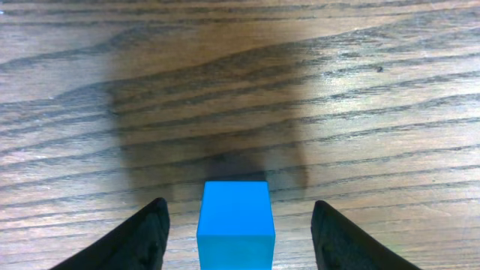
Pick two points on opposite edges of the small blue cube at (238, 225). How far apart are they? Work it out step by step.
Actual size ≈ 2.5 cm
Endpoints: (199, 225), (273, 225)
Apparent size = 273 - 199 = 74 px
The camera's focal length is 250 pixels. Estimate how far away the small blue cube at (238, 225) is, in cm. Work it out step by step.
Depth = focal length * actual size / apparent size = 250 * 2.5 / 74 = 8.4 cm
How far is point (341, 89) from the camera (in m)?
0.083
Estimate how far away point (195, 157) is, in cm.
9.6
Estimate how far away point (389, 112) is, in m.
0.088
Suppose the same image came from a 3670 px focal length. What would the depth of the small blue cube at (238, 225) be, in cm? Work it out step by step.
Depth = focal length * actual size / apparent size = 3670 * 2.5 / 74 = 124.0 cm
